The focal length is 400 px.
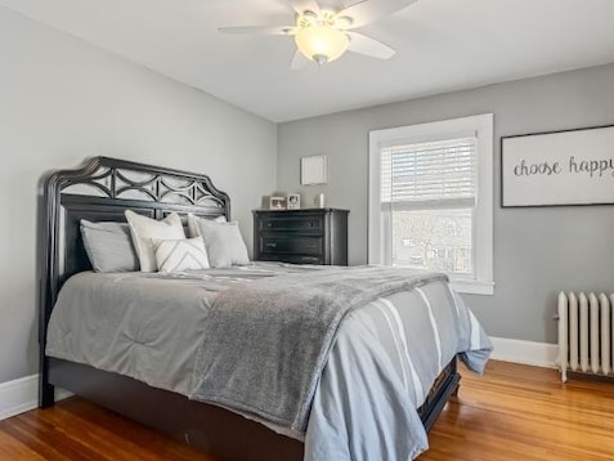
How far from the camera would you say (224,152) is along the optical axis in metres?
4.15

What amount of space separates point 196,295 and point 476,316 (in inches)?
109

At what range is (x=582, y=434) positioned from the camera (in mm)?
2188

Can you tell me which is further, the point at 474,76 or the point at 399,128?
the point at 399,128

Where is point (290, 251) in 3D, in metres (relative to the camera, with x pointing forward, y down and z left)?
(4.27, 0.23, 0.18)

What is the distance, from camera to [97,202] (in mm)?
2882

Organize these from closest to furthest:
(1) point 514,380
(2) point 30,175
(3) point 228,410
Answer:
(3) point 228,410
(2) point 30,175
(1) point 514,380

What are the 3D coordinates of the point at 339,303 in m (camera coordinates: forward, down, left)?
(1.52, 0.28, -0.12)

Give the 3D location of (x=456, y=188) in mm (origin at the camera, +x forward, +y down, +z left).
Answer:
(3816, -397, -1422)

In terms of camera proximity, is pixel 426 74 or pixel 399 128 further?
pixel 399 128

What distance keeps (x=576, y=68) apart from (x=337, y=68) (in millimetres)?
1939

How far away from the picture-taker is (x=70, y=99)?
110 inches

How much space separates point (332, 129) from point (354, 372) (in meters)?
3.53

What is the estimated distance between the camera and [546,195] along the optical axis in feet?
11.1

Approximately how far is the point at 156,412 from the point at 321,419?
1.11 metres

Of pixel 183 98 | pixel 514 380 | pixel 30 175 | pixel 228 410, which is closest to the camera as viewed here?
pixel 228 410

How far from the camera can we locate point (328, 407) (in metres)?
1.34

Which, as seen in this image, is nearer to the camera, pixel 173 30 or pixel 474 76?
pixel 173 30

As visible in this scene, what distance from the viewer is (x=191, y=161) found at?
3767 mm

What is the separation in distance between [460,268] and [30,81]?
368 centimetres

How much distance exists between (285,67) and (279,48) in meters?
0.34

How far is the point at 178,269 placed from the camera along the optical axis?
2778 millimetres

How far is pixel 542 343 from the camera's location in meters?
3.38
